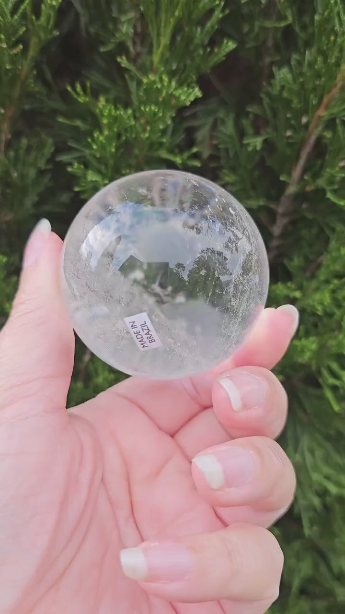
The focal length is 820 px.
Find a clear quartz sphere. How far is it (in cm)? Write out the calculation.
Pixel: (163, 274)
Opposite edges: (153, 171), (172, 377)
Size in the image = sqrt((172 - 153)^2 + (377 - 171)^2) = 207 px
Physical size: about 5.8 cm
Distance from the camera = focal length * physical size / size in the image = 820 * 5.8 / 207 = 23.0 cm
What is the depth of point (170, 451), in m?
0.271
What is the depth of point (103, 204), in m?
0.237
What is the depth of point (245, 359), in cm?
27.2
